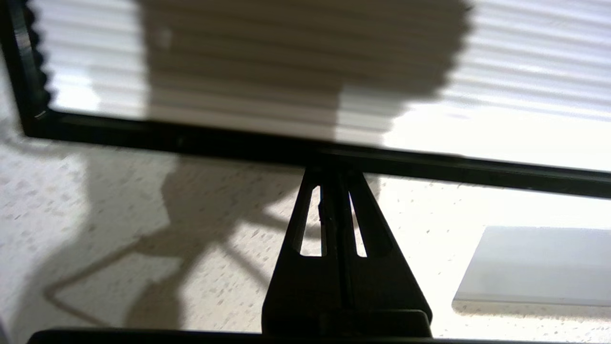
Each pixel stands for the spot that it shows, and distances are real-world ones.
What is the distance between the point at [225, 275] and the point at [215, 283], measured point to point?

Somewhere around 1.1cm.

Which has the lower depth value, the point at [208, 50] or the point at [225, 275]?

That would be the point at [208, 50].

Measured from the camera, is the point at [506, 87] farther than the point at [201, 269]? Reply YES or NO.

NO.

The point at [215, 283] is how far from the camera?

Approximately 21.6cm.

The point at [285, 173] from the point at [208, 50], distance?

I'd say 7.0cm.

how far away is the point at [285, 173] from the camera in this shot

Around 17.0cm.

